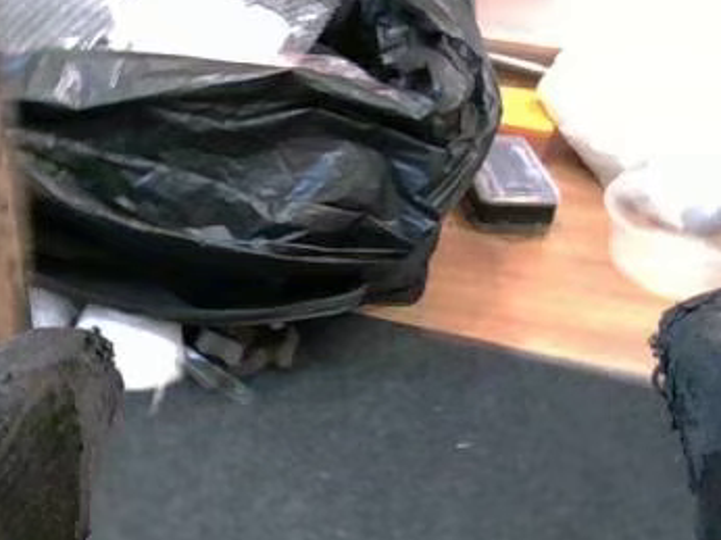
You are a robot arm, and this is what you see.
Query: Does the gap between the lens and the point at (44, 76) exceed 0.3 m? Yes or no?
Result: Yes.
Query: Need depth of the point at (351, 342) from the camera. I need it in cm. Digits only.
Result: 72.6
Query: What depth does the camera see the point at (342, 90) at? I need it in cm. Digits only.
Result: 59.7
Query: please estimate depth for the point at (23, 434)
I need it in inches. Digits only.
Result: 2.9
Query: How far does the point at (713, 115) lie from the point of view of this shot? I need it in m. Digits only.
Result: 0.940
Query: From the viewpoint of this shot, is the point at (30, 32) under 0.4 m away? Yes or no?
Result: No.
